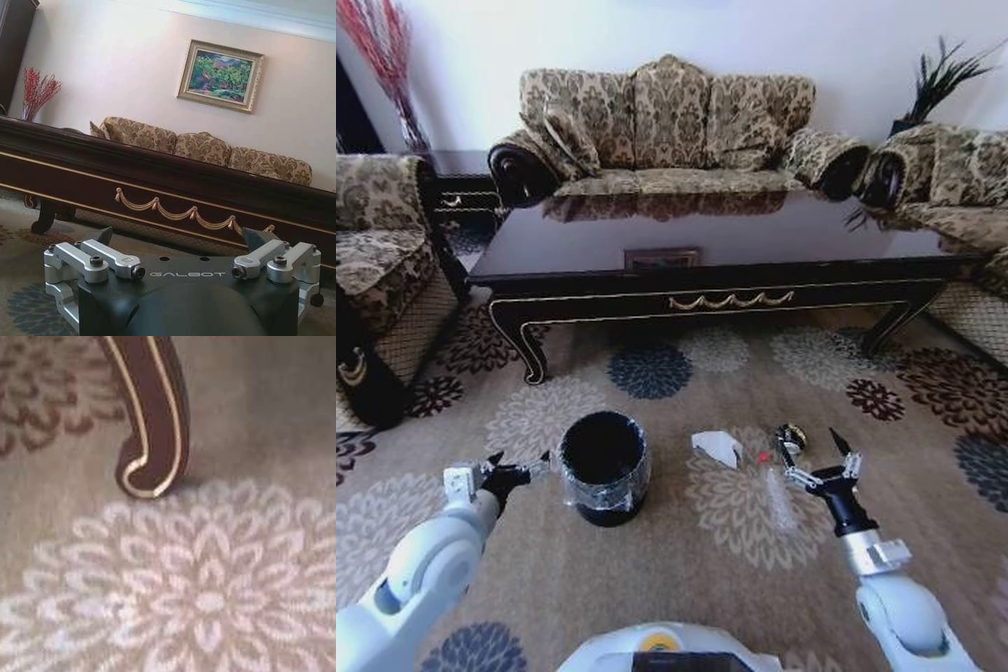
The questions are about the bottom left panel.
[INFO] distant one of point [282, 668], point [182, 551]: point [182, 551]
[INFO] distant one of point [219, 456], point [177, 575]: point [219, 456]
[INFO] distant one of point [248, 663], point [200, 564]: point [200, 564]
[INFO] camera depth of the curved table leg @ [146, 348]: 69.2 cm
[INFO] direct distance point [248, 663]–the curved table leg @ [146, 348]: 35.4 cm
